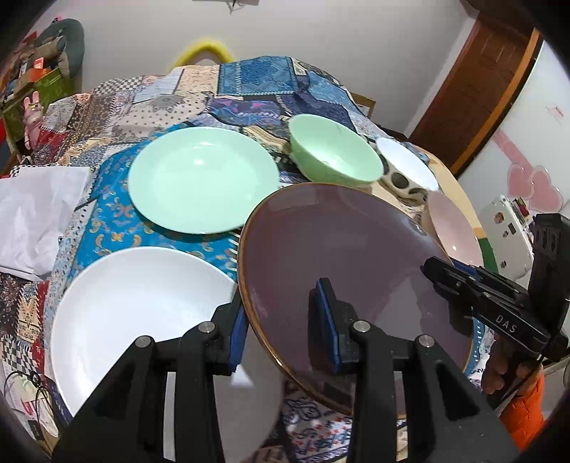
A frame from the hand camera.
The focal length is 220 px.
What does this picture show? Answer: It shows a black gripper in front of a group of round plates and bowls laid out on a patchwork-patterned cloth.
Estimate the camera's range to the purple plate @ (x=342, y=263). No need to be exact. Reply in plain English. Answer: Looks like 148 mm.
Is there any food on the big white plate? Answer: No, the white plate looks empty.
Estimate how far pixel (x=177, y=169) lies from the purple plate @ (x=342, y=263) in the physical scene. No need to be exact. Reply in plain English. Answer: My estimate is 226 mm.
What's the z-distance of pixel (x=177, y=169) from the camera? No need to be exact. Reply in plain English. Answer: About 247 mm from the camera.
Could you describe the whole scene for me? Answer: Several plates and bowls in white, pale green, pink and dark purple-brown sit on a surface covered with colourful patterned fabric. A black gripper reaches in from the bottom, and a hand with an orange sleeve holds a black device at the right. Behind them are a pale wall and a brown wooden door.
